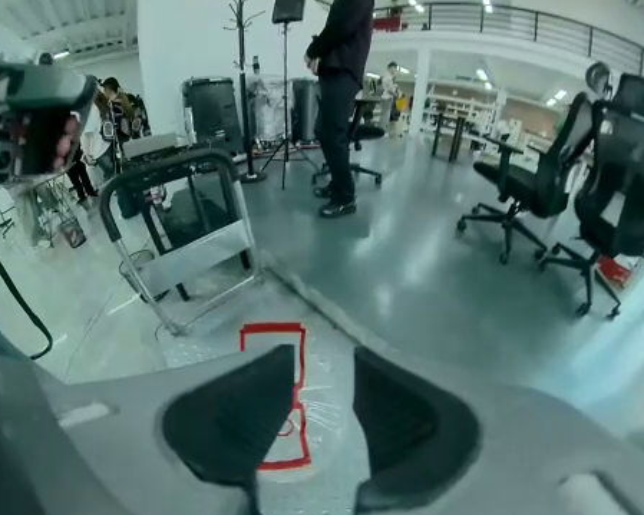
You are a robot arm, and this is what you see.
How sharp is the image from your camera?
Somewhat soft and blurry.
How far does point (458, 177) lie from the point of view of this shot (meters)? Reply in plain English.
Point (458, 177) has a depth from the camera of 2.3 m.
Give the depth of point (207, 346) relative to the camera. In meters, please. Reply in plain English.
Seen from the camera, point (207, 346) lies at a depth of 0.8 m.
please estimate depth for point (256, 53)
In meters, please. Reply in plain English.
The z-distance from the camera to point (256, 53) is 2.1 m.
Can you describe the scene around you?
I'm in a large, open indoor space with a smooth, shiny floor, and my two dark gripper fingers are in the foreground. A person in dark clothes stands ahead, with a metal-framed folding item to the left and black wheeled office chairs to the right. More people and equipment are in the background, and a railing runs along an upper level.
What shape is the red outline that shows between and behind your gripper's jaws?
It is made of roughly rectangular red outlines.
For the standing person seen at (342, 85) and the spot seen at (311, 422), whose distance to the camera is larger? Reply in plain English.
When the standing person seen at (342, 85) and the spot seen at (311, 422) are compared by camera distance, the farther is the standing person.
